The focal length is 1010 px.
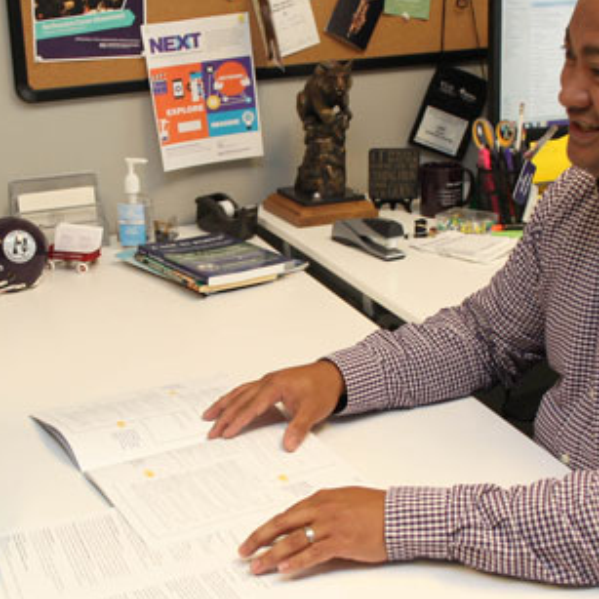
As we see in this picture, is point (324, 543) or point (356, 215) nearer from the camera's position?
point (324, 543)

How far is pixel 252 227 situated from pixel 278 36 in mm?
420

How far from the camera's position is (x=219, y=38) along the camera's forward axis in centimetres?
209

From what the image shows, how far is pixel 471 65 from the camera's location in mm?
2366

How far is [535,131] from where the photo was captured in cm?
218

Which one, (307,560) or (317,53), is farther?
(317,53)

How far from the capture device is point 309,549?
1.03 meters

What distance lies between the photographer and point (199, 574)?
1030 mm

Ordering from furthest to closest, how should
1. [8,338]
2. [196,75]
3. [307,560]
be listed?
[196,75] → [8,338] → [307,560]

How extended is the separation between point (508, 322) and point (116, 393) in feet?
1.85

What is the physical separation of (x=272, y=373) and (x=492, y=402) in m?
0.78

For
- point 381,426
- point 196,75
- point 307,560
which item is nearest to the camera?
point 307,560

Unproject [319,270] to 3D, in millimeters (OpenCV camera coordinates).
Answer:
(41, -65, 2195)

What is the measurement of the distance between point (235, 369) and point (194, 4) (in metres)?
0.93

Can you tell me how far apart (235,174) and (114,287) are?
1.69ft

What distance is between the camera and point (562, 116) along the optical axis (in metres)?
2.18

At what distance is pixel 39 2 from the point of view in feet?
6.31

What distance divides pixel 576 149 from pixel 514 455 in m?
0.38

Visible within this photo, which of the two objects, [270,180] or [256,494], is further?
[270,180]

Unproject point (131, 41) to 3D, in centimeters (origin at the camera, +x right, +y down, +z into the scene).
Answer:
(-35, -53, 203)

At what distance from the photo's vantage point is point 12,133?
6.56 feet

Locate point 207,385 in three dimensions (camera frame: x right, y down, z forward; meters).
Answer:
(-0.13, 0.12, 1.43)

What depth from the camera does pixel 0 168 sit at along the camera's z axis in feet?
6.61
